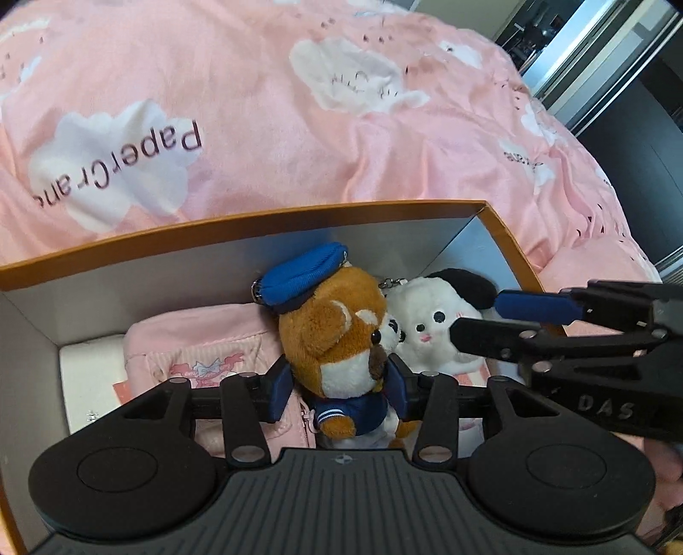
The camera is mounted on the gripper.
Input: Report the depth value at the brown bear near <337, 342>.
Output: around 138 mm
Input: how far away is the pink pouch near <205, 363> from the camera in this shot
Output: around 147 mm
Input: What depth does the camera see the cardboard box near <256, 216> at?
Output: around 128 mm
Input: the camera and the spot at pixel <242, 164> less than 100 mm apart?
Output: no
